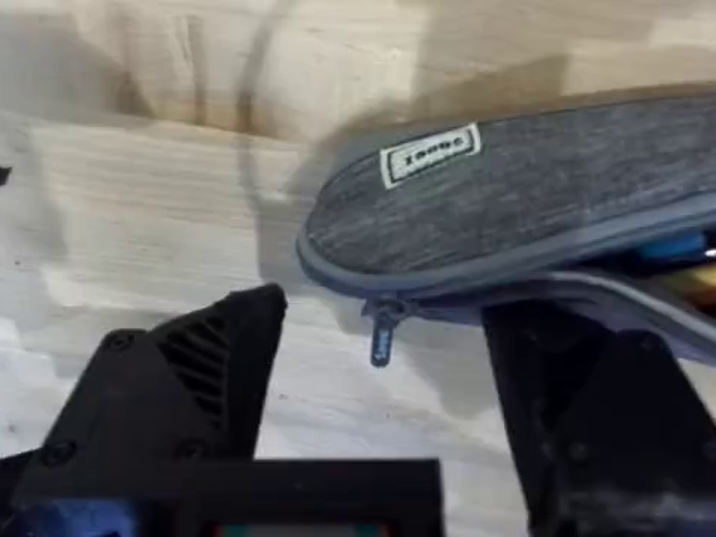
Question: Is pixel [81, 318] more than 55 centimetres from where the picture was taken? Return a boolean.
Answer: false

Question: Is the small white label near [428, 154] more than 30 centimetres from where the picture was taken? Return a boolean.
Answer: false

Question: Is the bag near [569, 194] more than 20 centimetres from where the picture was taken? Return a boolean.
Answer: false

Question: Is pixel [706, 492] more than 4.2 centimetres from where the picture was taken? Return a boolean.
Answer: true

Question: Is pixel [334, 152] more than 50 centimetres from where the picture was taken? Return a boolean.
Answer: false

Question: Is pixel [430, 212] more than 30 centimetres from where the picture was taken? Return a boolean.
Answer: false

